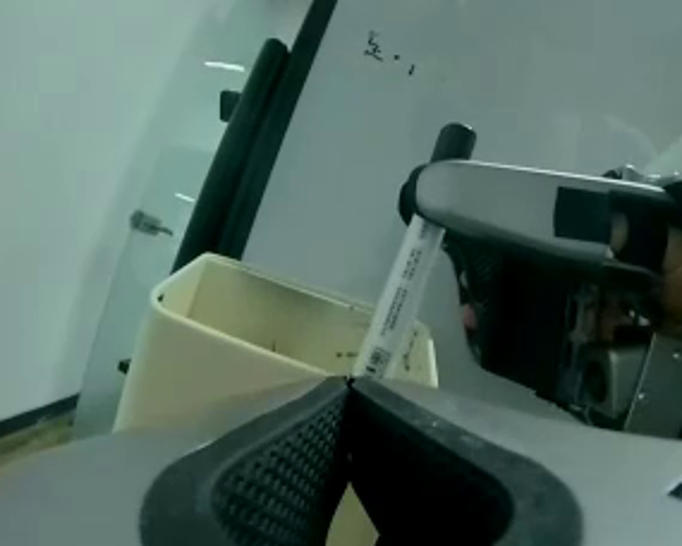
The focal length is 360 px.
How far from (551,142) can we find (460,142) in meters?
0.17

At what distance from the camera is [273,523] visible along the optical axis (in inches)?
3.18

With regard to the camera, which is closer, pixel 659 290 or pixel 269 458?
pixel 269 458

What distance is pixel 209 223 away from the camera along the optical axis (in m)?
0.23

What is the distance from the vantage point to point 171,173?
169.3 centimetres

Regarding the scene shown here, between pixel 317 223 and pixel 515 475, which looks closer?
pixel 515 475

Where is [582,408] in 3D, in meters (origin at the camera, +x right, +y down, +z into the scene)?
(0.111, 0.066, 0.149)

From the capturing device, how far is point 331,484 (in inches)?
4.08

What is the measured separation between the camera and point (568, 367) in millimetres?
160

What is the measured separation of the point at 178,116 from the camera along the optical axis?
1.64m

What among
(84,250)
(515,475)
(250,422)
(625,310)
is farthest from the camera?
(84,250)

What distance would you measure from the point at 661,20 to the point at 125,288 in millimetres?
1990

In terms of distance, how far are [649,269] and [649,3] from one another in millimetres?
426

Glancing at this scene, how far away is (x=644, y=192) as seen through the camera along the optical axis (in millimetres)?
104

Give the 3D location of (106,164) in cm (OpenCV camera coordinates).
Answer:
(-98.5, -42.5, 130.6)

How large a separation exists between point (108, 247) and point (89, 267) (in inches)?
5.01

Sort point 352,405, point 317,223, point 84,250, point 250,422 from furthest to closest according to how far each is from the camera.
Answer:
point 84,250
point 317,223
point 352,405
point 250,422

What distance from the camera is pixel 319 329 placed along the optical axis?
0.611 ft

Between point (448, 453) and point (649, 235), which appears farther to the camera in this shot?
point (649, 235)

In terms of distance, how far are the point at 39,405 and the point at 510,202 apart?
186.5cm

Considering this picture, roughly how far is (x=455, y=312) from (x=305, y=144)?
0.520 ft

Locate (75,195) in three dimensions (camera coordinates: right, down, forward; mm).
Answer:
(-1037, -269, 1200)

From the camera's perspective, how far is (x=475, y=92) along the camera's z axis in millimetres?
255
